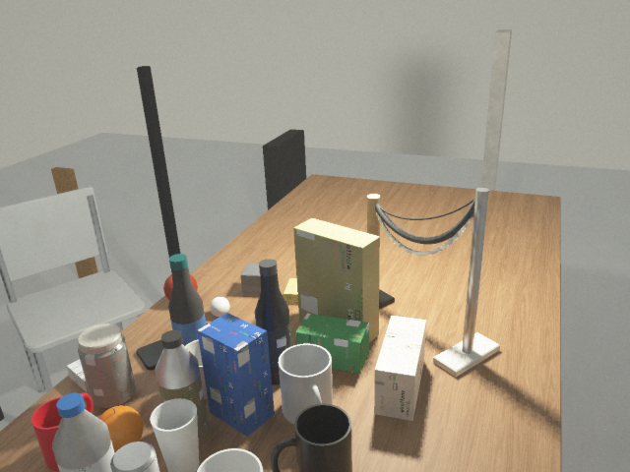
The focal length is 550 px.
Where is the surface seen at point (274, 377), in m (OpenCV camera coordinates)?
(-0.072, 0.250, 0.970)

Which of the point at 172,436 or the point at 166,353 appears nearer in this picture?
the point at 172,436

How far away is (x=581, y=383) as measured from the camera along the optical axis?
7.588ft

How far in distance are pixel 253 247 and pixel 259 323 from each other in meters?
0.578

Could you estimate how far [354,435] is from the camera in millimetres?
863

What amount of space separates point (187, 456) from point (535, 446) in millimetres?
518

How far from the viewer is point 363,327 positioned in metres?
1.008

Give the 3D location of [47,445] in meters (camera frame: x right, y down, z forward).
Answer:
(-0.390, 0.307, 0.800)

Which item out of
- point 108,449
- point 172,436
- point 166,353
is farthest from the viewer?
point 166,353

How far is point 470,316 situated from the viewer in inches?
38.52

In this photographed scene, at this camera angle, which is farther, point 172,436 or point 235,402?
point 235,402

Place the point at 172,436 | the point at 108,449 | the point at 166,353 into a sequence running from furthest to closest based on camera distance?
the point at 166,353
the point at 172,436
the point at 108,449

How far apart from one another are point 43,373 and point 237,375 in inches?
57.90

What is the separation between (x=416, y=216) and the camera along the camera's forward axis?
1.636 m

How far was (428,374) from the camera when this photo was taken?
3.241 ft

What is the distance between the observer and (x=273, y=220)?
65.09 inches

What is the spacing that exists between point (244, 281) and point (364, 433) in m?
0.489

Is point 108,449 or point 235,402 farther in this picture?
point 235,402

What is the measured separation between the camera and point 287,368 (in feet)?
3.013

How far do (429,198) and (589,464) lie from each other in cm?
111.6

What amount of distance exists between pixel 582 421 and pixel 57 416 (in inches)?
77.20

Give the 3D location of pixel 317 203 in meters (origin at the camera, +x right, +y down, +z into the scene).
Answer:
(0.008, -0.107, 1.770)

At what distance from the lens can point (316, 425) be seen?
77.8cm
